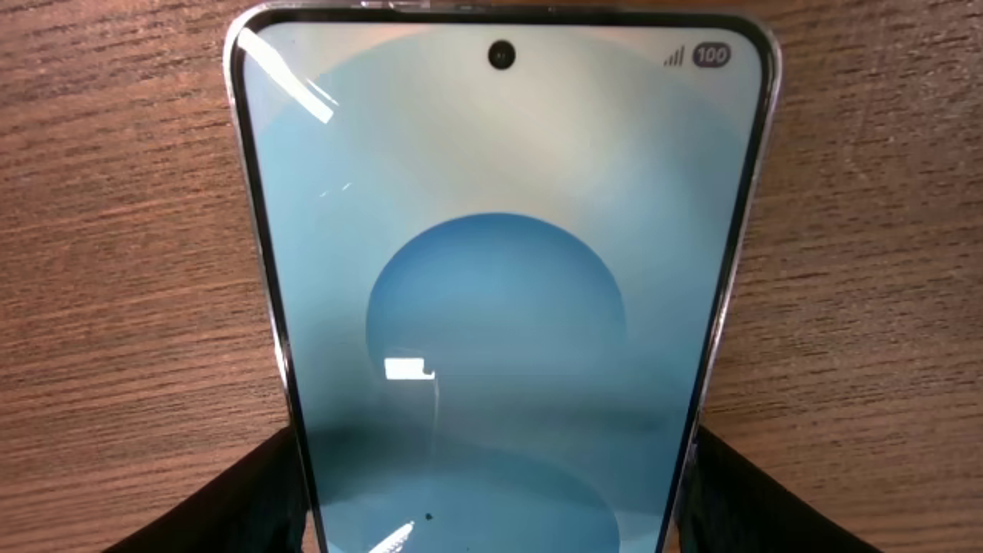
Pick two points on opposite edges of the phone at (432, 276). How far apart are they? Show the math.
Physical size ~ 7.0 cm
Endpoints: (264, 276), (731, 276)
Apparent size = 731 - 264 = 467 px
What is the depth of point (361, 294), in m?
0.074
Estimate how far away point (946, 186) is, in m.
0.080
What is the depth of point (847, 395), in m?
0.097
